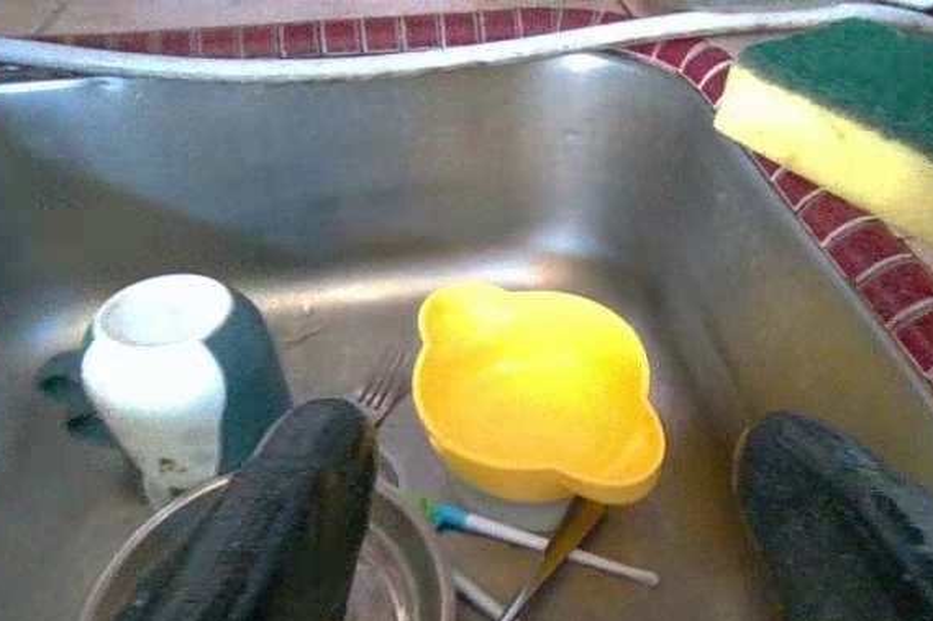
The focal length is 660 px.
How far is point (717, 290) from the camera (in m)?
0.284
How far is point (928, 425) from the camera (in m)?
0.174
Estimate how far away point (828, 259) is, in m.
0.213
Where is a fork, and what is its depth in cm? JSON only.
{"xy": [384, 385], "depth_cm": 36.3}
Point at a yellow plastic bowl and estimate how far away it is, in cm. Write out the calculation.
Pixel: (530, 380)
Opposite edges: (413, 391), (646, 396)
Apparent size = √((646 − 413)² + (396 − 391)²) = 233 px
Real size ≈ 10.2 cm
Depth = focal length × real size / apparent size = 660 × 10.2 / 233 = 28.9 cm
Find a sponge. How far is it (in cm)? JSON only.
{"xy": [905, 123], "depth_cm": 19.6}
